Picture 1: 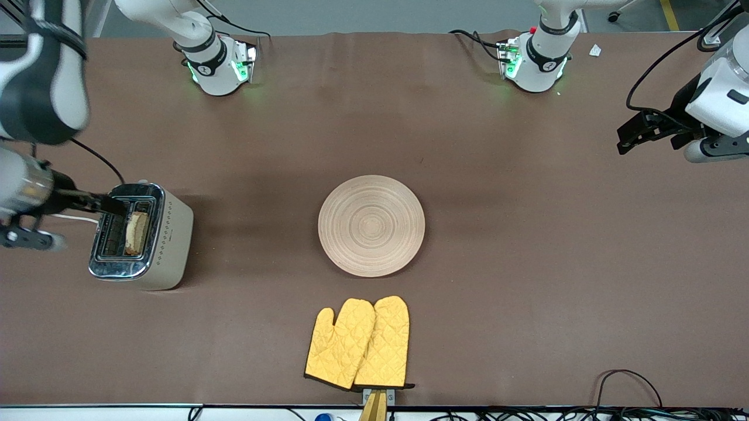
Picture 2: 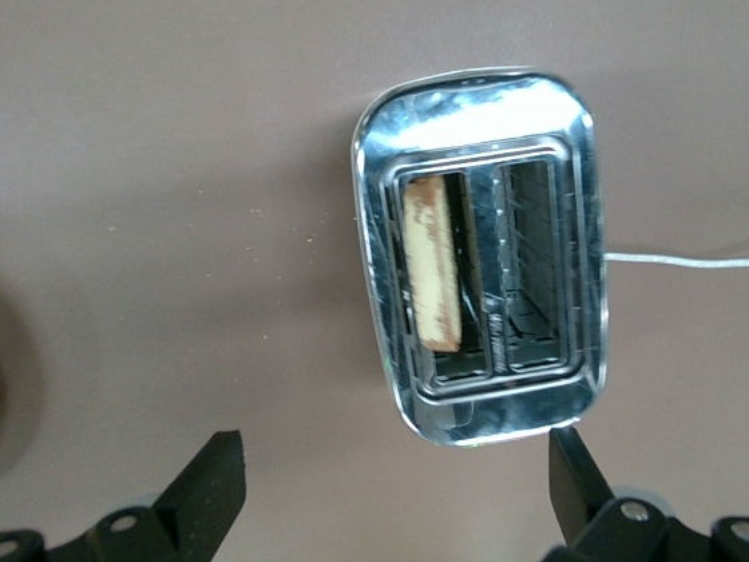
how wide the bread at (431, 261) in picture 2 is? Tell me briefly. Roughly 3.1 cm.
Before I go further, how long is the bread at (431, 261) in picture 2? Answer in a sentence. It measures roughly 11.2 cm.
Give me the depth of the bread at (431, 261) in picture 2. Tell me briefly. 32.0 cm from the camera.
